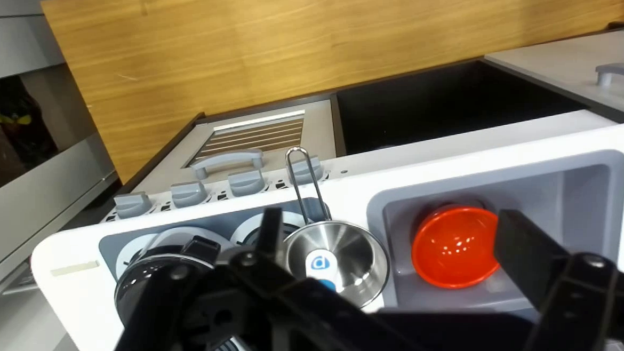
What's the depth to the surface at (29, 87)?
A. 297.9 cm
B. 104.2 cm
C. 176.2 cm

B. 104.2 cm

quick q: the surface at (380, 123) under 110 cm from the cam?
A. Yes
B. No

A. Yes

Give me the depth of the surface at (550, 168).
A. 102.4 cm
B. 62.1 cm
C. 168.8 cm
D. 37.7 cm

D. 37.7 cm

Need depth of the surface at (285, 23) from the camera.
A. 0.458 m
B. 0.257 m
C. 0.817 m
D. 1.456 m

C. 0.817 m

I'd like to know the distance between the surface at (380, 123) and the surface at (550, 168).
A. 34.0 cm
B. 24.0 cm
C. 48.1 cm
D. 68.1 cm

C. 48.1 cm

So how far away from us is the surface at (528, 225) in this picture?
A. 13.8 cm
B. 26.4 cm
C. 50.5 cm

A. 13.8 cm

